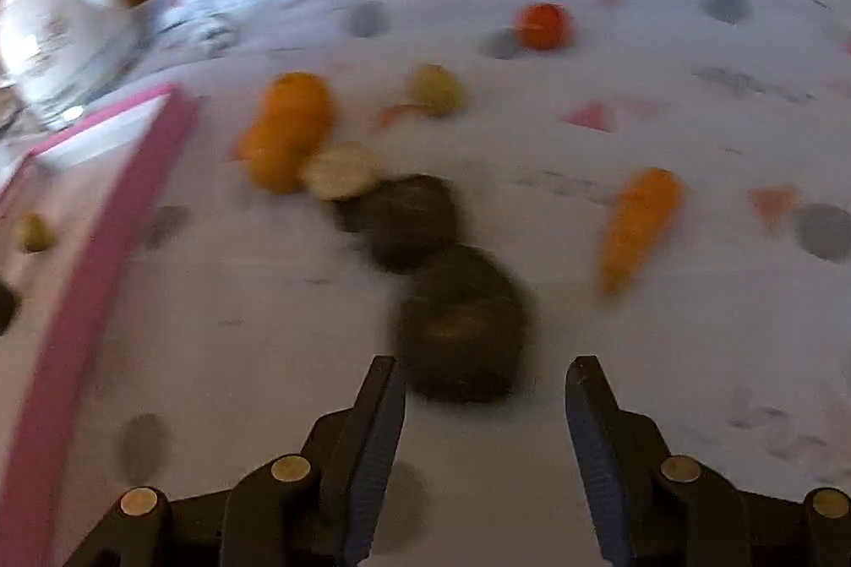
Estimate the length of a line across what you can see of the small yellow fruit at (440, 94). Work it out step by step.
Actual size ≈ 3.0 cm
Edges: (415, 69), (457, 111)
Size in the image = √((457 − 415)² + (111 − 69)²) = 59 px
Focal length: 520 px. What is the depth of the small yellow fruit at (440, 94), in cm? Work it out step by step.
Depth = focal length × actual size / size in the image = 520 × 3.0 / 59 = 26.4 cm
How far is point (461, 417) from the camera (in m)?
0.153
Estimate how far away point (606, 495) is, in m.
0.079
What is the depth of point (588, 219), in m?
0.199
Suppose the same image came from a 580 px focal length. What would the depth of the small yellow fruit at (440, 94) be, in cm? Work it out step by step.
Depth = focal length × actual size / size in the image = 580 × 3.0 / 59 = 29.5 cm
